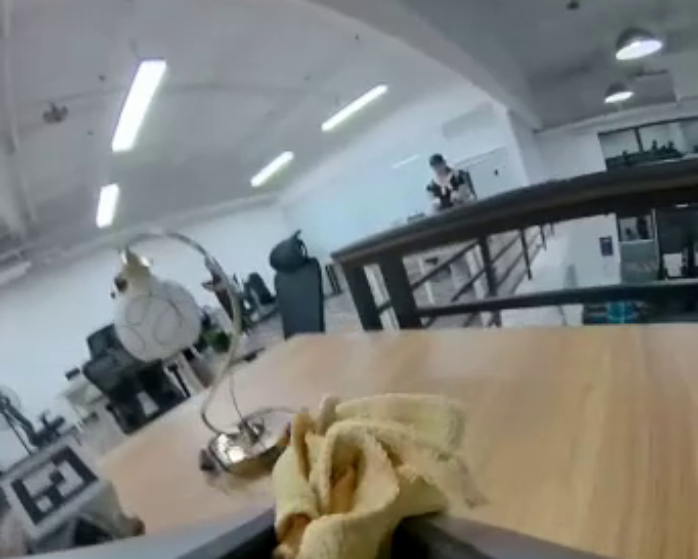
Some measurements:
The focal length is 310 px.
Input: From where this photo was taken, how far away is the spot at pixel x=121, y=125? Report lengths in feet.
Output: 7.5
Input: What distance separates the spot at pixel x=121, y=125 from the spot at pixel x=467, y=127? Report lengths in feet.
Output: 14.3
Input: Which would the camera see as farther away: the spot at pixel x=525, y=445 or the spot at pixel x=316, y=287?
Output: spot at pixel x=316, y=287
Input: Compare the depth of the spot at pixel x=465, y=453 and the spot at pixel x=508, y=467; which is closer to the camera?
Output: spot at pixel x=508, y=467
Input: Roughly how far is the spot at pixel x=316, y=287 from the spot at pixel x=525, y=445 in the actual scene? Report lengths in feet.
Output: 4.0
